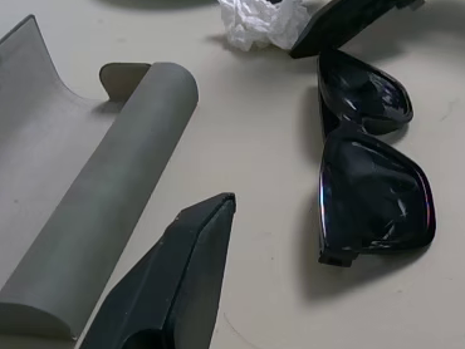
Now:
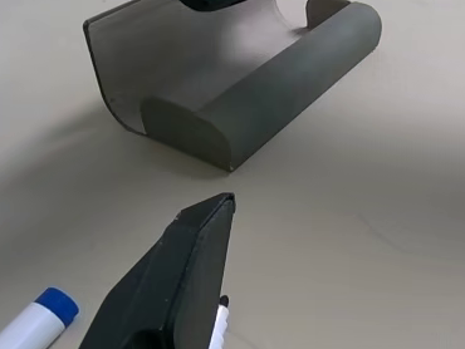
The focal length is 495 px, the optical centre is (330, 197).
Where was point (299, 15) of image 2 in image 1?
[95, 86]
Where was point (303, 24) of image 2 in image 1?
[105, 98]
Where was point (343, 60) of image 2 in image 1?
[166, 139]
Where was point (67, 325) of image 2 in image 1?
out of view
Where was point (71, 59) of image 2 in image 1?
out of view
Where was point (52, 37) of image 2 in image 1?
out of view
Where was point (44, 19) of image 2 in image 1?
out of view
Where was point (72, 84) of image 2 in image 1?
out of view
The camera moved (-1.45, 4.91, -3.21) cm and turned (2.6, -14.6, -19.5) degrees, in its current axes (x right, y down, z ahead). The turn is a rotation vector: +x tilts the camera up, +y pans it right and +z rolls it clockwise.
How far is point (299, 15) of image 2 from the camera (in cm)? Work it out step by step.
In image 1: (95, 86)
Lens distortion: small
Corrected for the turn = (95, 86) rotated by (-2.6, 14.6, 19.5) degrees = (276, 70)
Shift in y = 70 - 15 = 55 px
Pixels from centre = 70 - 197 = -127 px
Depth = (focal length * move down - pixels from centre * move ahead) / shift = (495 * 4.91 - (-127) * (-3.21)) / 55 = (2430.45 - 407.67) / 55 = 2022.78 / 55 = 36.8 cm
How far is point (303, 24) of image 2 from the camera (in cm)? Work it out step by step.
In image 1: (105, 98)
Lens distortion: small
Corrected for the turn = (105, 98) rotated by (-2.6, 14.6, 19.5) degrees = (281, 83)
Shift in y = 83 - 24 = 59 px
Pixels from centre = 83 - 197 = -114 px
Depth = (focal length * move down - pixels from centre * move ahead) / shift = (495 * 4.91 - (-114) * (-3.21)) / 59 = (2430.45 - 365.94) / 59 = 2064.51 / 59 = 35.0 cm
